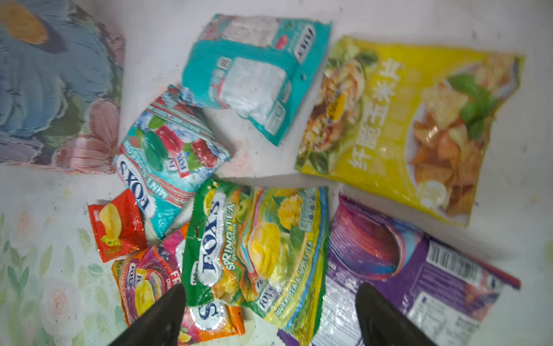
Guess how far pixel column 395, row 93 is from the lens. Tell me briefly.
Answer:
The scene depth at pixel column 395, row 93 is 16.0 centimeters.
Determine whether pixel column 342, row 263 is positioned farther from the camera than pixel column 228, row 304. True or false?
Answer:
False
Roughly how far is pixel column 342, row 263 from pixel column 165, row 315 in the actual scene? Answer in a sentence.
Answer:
A straight line from pixel column 342, row 263 to pixel column 165, row 315 would be 14.3 centimeters long.
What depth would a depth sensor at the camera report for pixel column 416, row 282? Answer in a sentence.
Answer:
The z-distance from the camera to pixel column 416, row 282 is 15.0 centimeters.
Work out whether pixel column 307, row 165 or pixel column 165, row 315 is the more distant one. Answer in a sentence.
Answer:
Seen from the camera, of pixel column 307, row 165 and pixel column 165, row 315 the further one is pixel column 307, row 165.
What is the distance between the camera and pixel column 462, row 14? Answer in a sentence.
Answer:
Looking through the camera, pixel column 462, row 14 is about 17.6 centimeters away.
